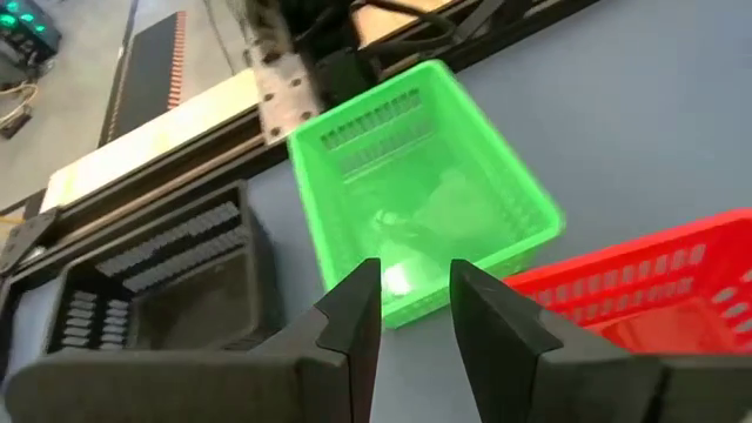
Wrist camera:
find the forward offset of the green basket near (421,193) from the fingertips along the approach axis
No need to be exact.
6 inches
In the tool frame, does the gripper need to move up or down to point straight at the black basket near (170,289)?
down
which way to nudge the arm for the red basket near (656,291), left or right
right
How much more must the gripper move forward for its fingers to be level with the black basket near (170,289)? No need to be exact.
6 inches
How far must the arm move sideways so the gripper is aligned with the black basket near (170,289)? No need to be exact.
left 7 inches
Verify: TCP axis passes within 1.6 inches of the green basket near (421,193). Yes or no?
yes
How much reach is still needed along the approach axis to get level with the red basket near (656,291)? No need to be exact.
2 inches
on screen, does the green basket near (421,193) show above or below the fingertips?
above
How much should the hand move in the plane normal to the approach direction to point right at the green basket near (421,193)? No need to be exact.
right 1 inch, down 1 inch
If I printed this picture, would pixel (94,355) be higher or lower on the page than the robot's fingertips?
lower
